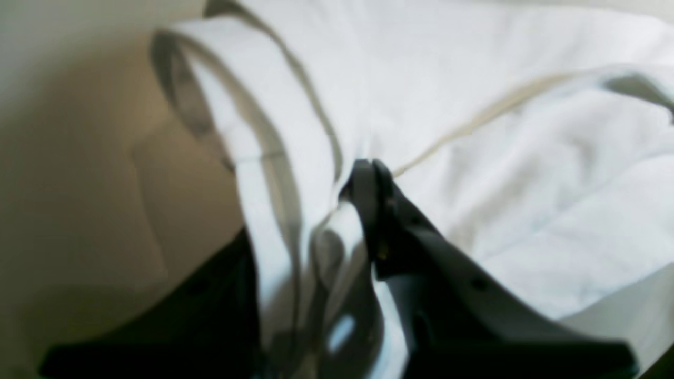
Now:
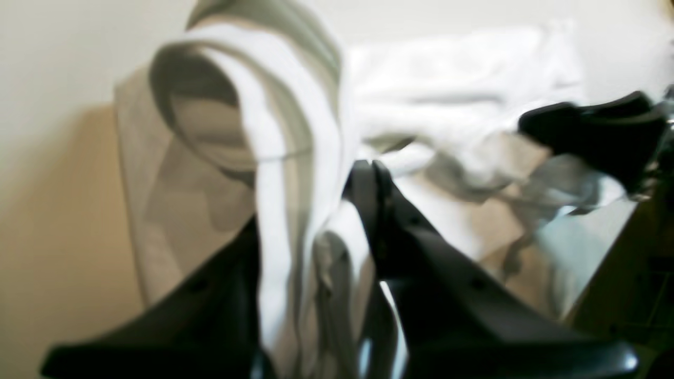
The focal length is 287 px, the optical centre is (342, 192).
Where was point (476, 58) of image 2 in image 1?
out of view
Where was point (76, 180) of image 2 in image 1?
out of view
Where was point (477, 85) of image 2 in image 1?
out of view
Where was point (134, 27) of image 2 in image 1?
out of view
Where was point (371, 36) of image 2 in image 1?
out of view
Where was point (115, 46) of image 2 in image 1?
out of view
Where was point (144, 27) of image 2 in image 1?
out of view
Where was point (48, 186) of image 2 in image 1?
out of view
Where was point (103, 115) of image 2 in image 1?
out of view
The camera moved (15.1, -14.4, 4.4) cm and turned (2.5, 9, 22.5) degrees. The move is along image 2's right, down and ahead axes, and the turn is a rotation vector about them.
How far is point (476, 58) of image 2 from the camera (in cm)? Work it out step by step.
Same point in image 1: out of view, so can't triangulate
Depth by eye: about 30.1 cm
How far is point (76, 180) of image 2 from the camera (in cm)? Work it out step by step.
Same point in image 1: out of view, so can't triangulate
Depth by eye: about 16.5 cm
